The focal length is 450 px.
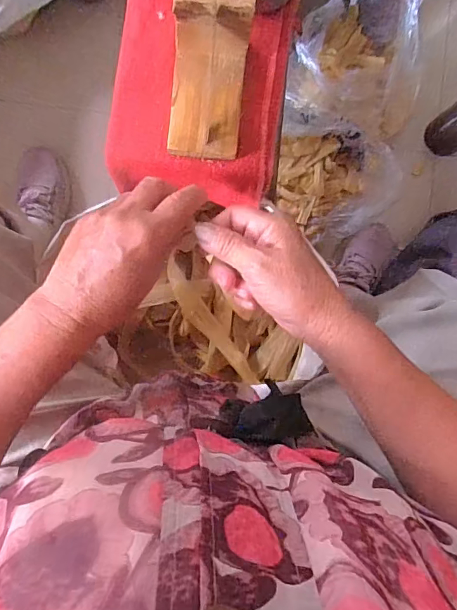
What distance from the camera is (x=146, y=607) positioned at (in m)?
0.177

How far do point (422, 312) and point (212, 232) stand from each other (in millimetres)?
232

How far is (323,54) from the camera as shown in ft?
2.415

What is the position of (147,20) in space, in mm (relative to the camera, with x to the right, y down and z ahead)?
(-70, -247, 385)

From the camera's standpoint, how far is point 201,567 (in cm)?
19.4

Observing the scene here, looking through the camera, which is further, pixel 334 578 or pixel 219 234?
pixel 219 234

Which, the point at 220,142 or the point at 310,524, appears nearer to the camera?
the point at 310,524

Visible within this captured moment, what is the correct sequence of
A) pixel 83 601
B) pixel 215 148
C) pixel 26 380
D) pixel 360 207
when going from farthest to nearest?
1. pixel 360 207
2. pixel 215 148
3. pixel 26 380
4. pixel 83 601

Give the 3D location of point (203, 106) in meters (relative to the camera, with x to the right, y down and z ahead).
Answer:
(-0.022, -0.169, 0.380)

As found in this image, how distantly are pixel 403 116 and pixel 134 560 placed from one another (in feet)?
2.593

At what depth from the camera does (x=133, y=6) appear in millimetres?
385

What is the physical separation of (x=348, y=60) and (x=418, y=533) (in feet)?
2.350

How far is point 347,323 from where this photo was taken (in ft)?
1.006

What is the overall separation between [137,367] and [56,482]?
36.7 centimetres

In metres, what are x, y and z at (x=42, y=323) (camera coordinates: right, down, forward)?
(-0.123, 0.012, 0.299)

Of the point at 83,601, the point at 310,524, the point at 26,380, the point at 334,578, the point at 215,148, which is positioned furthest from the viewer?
the point at 215,148

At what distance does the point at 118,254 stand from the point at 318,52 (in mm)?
616

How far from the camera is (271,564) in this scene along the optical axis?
20.9 centimetres

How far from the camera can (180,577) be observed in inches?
7.46

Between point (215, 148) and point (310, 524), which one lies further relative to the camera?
point (215, 148)

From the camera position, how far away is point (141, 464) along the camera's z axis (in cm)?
24.8

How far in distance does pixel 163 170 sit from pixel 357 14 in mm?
595

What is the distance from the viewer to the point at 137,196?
316mm
